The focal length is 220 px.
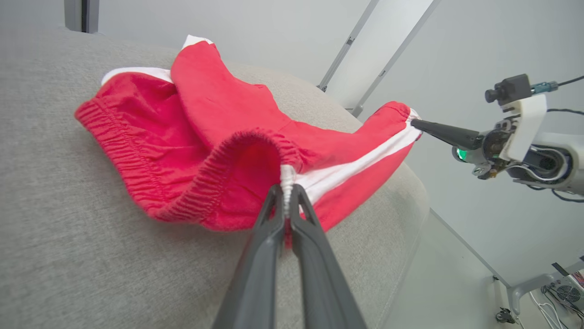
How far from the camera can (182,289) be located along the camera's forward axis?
0.14 m

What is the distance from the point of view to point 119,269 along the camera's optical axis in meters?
0.12

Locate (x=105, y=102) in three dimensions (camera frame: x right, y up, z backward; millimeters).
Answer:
(-130, 50, -150)

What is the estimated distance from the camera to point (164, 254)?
0.14m

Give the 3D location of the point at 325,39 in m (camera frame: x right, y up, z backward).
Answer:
(0.158, 0.643, -1.055)

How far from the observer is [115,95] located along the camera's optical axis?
157 millimetres

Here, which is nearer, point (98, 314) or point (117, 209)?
point (98, 314)

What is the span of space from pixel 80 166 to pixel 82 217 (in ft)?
0.14

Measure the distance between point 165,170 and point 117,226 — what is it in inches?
1.77

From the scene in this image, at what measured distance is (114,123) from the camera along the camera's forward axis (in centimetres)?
14.8

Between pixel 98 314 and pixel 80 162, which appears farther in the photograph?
pixel 80 162

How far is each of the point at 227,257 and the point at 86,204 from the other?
0.10 m

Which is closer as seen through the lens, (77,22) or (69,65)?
(69,65)

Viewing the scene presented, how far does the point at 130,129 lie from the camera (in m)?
0.15

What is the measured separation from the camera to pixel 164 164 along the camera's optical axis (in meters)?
0.15

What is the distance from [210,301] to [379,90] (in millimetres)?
1382

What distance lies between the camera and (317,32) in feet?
3.25

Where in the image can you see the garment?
(218, 136)
